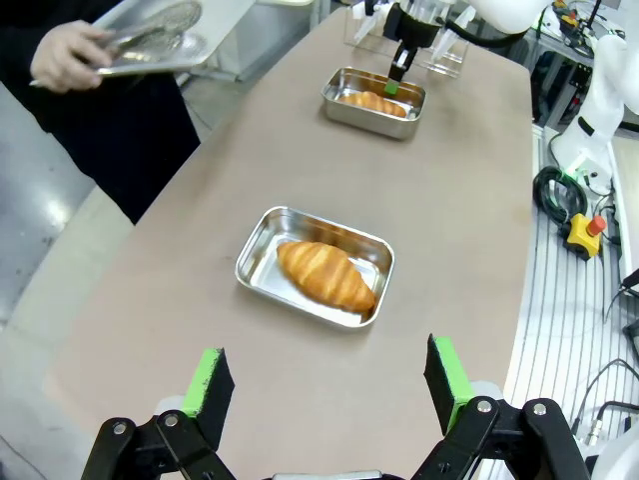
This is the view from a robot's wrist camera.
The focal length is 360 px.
Tell me the actual length of the croissant at (320, 269). [millimetres] Tell me briefly.
Answer: Along its longest axis, the croissant at (320, 269) measures 120 mm.
What width must the gripper clear to close on the croissant at (320, 269) (millimetres)? Tell me briefly.
Answer: The breadth of the croissant at (320, 269) is about 73 mm.
